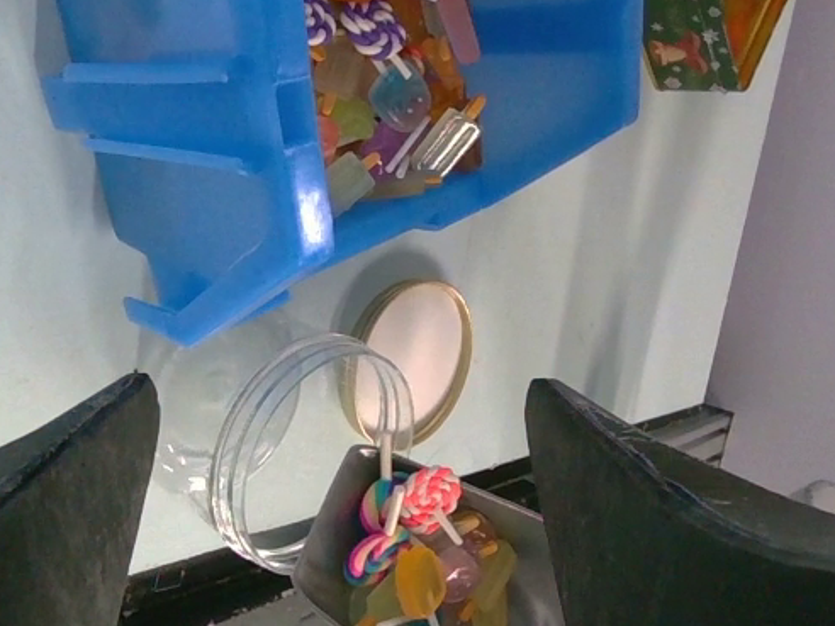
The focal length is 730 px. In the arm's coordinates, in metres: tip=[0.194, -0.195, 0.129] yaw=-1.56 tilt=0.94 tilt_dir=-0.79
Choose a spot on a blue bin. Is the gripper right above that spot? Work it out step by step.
Blue bin: pixel (182, 90)
Where the gripper would land: (68, 284)
Offset right in the image ≈ -0.003 m
Offset up in the image ≈ 0.060 m
Image right, in the arm's axes = (cos(yaw), sin(yaw)) = (cos(-1.56), sin(-1.56)) = (0.011, -1.000)
Image up, in the arm's axes = (-sin(yaw), cos(yaw)) = (1.000, 0.011)
Move = offset right × image right + offset up × image up = -0.003 × (0.011, -1.000) + 0.060 × (1.000, 0.011) = (0.060, 0.004) m
New position = tip + move = (0.194, -0.195) + (0.060, 0.004) = (0.254, -0.191) m
Distance to move = √(0.060² + 0.004²) = 0.060 m
Lined up (within 0.02 m)? 0.060 ≥ 0.02, so no
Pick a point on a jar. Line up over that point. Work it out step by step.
Jar: pixel (282, 447)
Where the gripper would land: (68, 284)
Offset right in the image ≈ 0.086 m
Offset up in the image ≈ -0.089 m
Image right, in the arm's axes = (cos(yaw), sin(yaw)) = (cos(-1.56), sin(-1.56)) = (0.011, -1.000)
Image up, in the arm's axes = (-sin(yaw), cos(yaw)) = (1.000, 0.011)
Move = offset right × image right + offset up × image up = 0.086 × (0.011, -1.000) + (-0.089) × (1.000, 0.011) = (-0.088, -0.087) m
New position = tip + move = (0.194, -0.195) + (-0.088, -0.087) = (0.106, -0.282) m
Distance to move = √((-0.088)² + (-0.087)²) = 0.124 m
Lined up before the move (within 0.02 m)? 0.124 ≥ 0.02, so no
